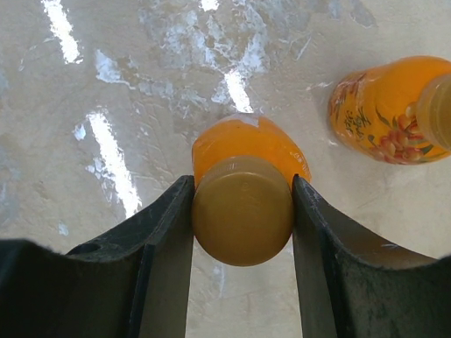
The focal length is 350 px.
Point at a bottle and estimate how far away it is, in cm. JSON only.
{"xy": [416, 110], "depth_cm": 17.4}
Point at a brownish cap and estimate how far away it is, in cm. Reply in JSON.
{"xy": [243, 212], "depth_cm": 13.0}
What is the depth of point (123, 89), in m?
0.24
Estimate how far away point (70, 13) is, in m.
0.23
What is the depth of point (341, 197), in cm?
27.1
